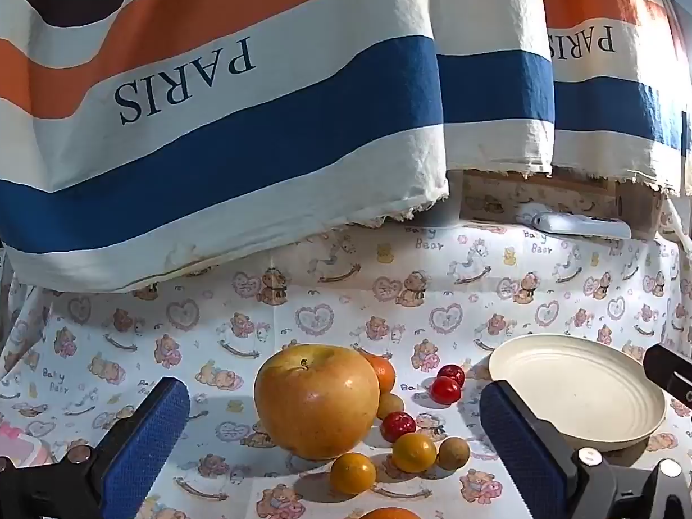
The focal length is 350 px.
Width across the big yellow apple at (316, 396), please. -> 7.9 cm
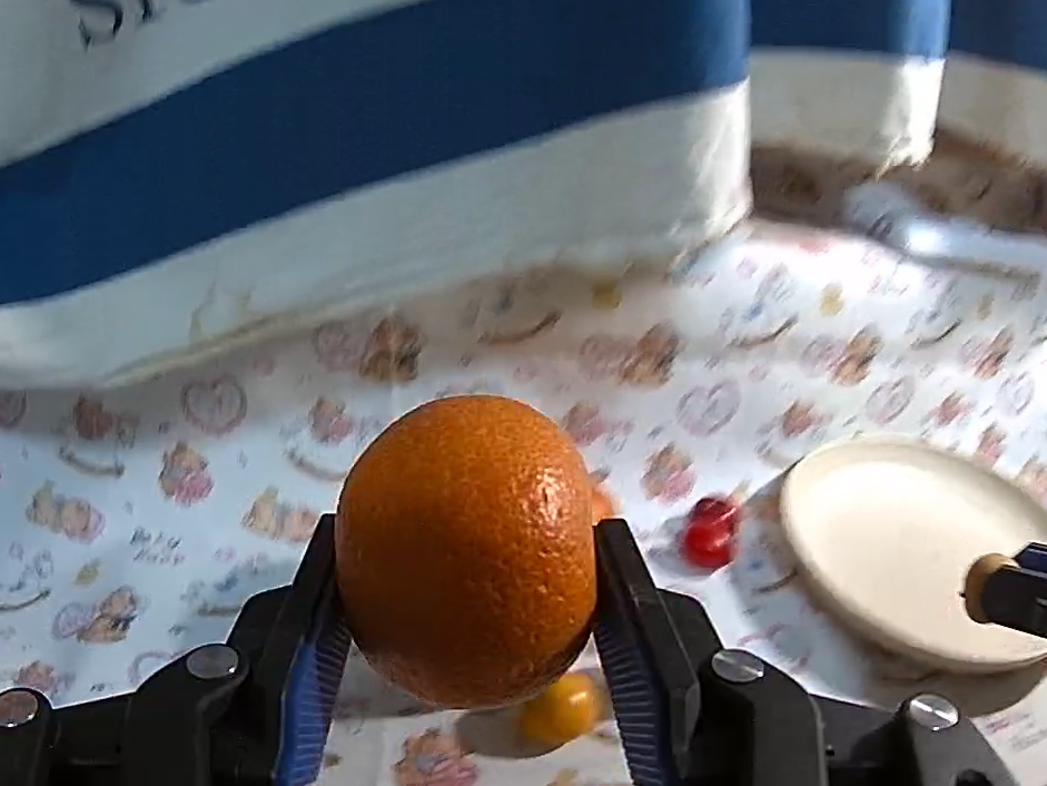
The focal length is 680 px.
Width across the large orange at (466, 510), please. -> 3.7 cm
